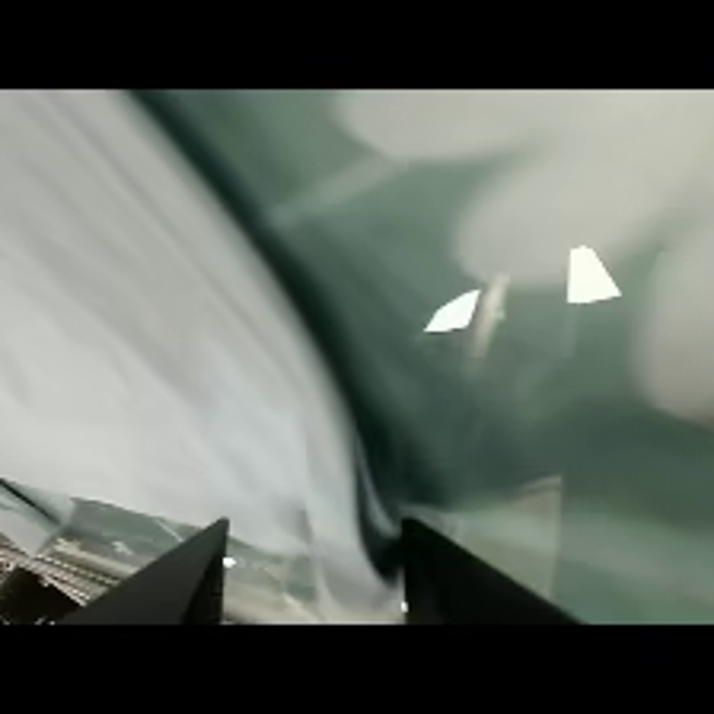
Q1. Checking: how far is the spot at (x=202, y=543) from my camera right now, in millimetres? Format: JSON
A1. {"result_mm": 174}

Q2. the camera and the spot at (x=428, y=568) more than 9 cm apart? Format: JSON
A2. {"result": true}

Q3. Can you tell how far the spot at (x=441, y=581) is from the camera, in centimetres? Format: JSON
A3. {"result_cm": 15.8}

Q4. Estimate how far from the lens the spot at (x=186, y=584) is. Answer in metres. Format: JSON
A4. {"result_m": 0.150}

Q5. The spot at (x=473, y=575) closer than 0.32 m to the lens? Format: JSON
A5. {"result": true}

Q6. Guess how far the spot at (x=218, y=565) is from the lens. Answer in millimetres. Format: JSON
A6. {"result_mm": 176}

